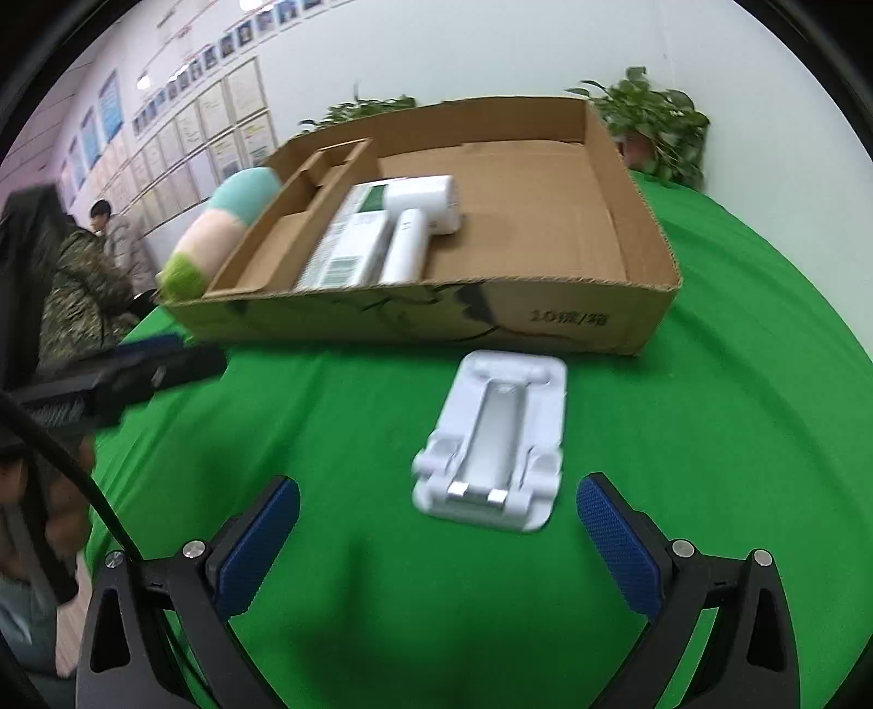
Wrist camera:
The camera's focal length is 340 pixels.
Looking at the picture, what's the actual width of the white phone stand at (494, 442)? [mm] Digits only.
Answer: 66
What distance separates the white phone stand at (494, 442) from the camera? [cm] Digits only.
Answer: 15.3
